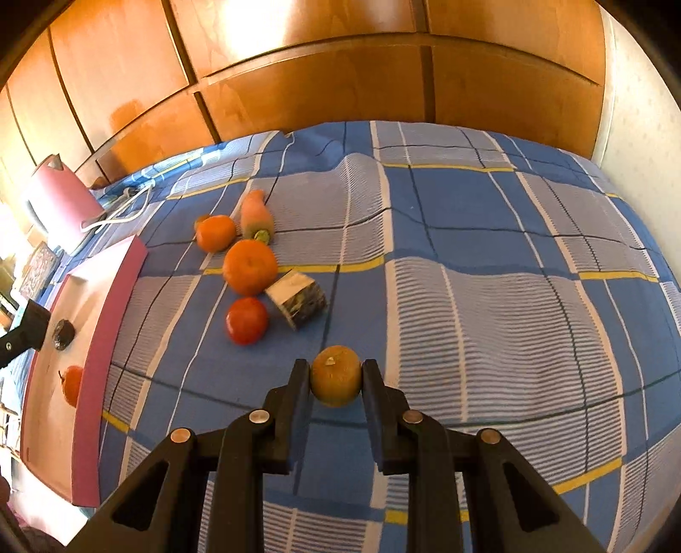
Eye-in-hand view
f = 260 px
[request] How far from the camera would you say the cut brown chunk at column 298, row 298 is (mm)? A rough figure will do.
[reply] About 147 mm from the camera.
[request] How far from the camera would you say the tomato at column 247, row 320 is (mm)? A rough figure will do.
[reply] About 151 mm from the camera.
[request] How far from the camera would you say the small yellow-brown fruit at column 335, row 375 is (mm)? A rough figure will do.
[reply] About 110 mm from the camera.
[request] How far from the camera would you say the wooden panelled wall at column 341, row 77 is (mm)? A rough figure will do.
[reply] About 301 mm from the camera.
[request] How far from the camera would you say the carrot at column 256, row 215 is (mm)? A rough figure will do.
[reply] About 211 mm from the camera.
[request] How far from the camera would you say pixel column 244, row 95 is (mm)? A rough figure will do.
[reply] About 328 mm from the camera.
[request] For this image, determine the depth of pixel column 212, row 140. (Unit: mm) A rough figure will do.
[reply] It's roughly 401 mm from the lens.
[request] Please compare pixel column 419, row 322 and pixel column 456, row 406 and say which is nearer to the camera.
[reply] Pixel column 456, row 406, it seems.
